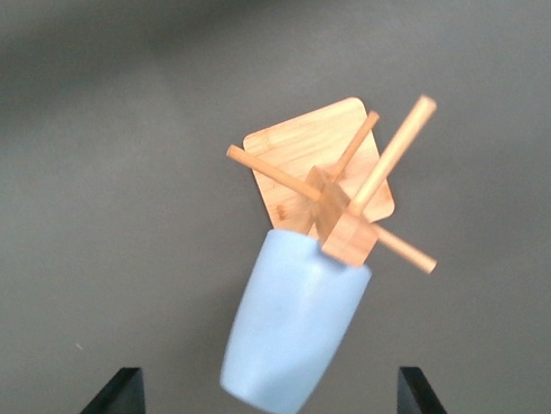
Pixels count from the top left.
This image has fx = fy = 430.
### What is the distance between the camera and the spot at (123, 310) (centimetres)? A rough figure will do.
Depth: 62 centimetres.

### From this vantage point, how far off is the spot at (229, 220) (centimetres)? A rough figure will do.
60 centimetres, roughly.

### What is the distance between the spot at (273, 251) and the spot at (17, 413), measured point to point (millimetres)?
It comes to 617 millimetres.

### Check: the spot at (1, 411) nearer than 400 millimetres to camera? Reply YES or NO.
NO

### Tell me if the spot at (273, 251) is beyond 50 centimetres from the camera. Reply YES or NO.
NO

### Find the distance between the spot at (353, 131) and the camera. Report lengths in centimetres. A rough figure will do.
Close to 57 centimetres.

